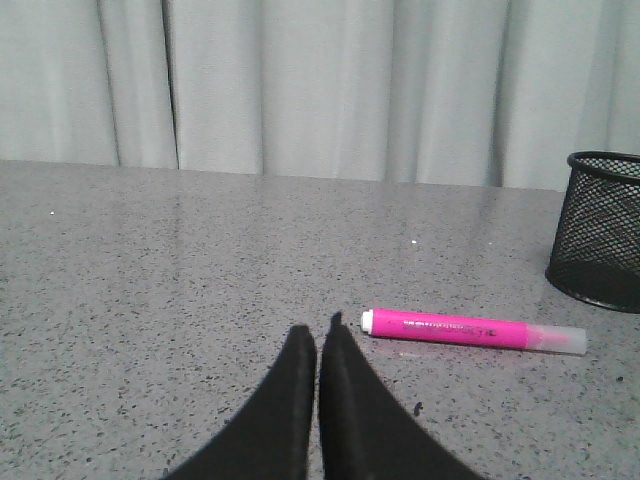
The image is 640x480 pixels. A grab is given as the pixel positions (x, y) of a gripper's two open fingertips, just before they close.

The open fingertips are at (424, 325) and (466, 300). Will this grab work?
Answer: No

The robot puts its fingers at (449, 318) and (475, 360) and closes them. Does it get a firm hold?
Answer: Yes

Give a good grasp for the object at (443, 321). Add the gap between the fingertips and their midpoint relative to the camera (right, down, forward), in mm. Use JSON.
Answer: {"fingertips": [[394, 361], [463, 314]], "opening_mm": 77, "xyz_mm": [68, 70, 300]}

